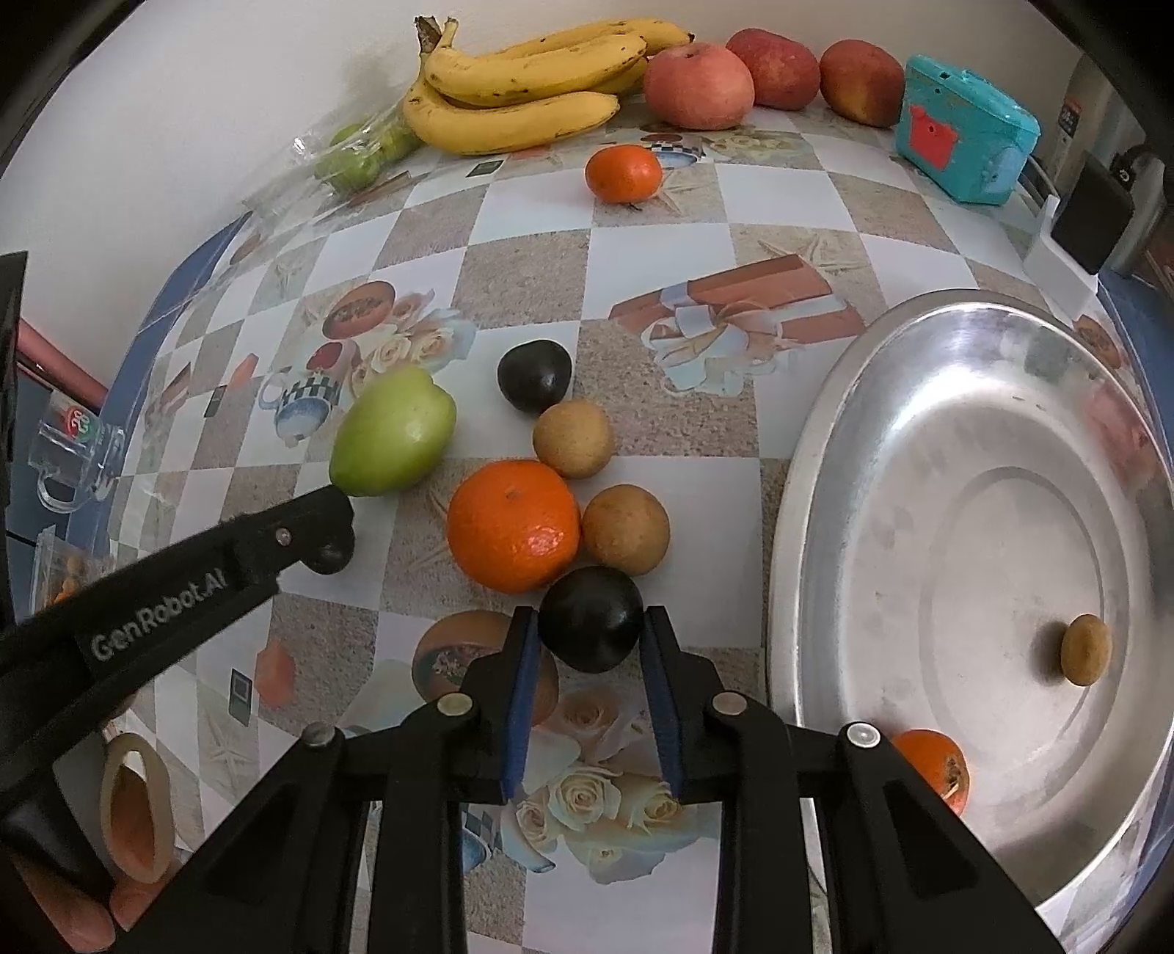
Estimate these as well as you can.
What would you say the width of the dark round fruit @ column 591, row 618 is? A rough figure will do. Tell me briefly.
About 1 inch, judging by the image.

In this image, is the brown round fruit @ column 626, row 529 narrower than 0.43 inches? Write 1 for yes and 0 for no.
0

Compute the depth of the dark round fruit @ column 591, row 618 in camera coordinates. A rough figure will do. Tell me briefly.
4 inches, roughly.

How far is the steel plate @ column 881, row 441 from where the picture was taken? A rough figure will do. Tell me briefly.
Looks like 5 inches.

